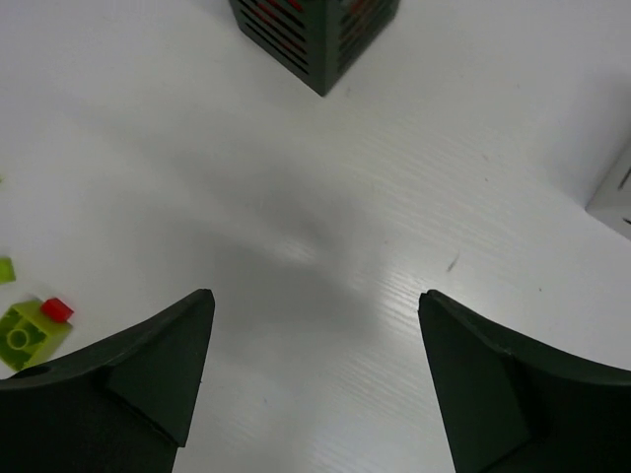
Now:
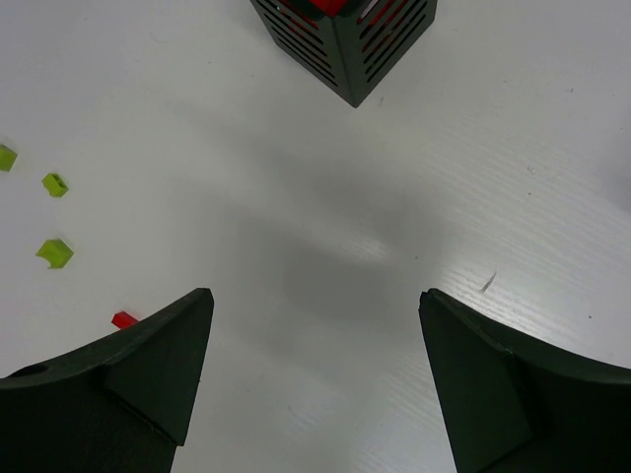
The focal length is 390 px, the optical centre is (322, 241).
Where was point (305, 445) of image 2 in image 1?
[283, 436]
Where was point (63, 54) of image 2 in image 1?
out of view
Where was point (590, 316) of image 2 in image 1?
[540, 289]
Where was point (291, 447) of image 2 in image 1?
[268, 440]
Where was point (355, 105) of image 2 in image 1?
[323, 95]
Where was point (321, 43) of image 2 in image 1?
[302, 28]
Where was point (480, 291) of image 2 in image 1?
[446, 271]
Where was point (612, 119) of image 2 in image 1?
[552, 113]
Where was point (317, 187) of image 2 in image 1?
[287, 175]
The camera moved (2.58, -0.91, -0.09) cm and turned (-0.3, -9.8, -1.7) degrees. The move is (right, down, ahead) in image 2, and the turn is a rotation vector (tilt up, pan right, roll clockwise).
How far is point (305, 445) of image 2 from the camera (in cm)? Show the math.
In image 1: (283, 436)
Lens distortion: small
With the camera's turn undone = (283, 436) rotated by (0.3, 9.8, 1.7) degrees = (344, 432)
Parallax in x = 344 - 305 = 39 px
Pixels from centre = 344 - 322 = 22 px
Depth = (focal length * move right - pixels from centre * move ahead) / parallax = (390 * 2.58 - 22 * (-0.09)) / 39 = (1006.2 - (-1.98)) / 39 = 1008.18 / 39 = 25.9 cm
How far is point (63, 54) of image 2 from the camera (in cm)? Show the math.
In image 1: out of view, so can't triangulate
Estimated depth: about 29.5 cm
